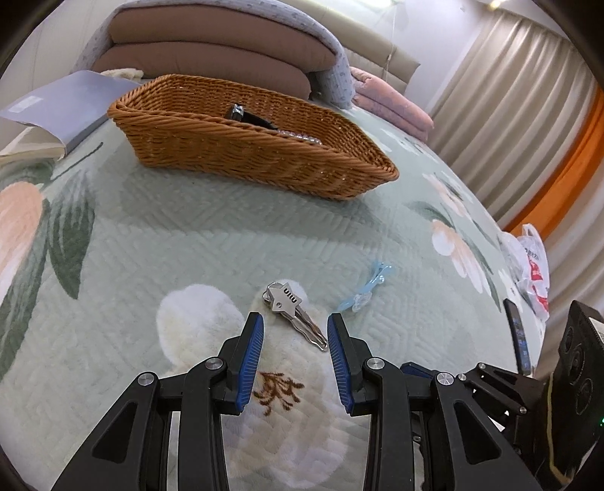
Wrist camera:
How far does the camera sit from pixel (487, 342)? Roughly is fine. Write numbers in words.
nine inches
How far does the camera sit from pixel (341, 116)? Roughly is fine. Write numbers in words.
twelve inches
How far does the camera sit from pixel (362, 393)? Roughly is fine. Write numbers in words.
three inches
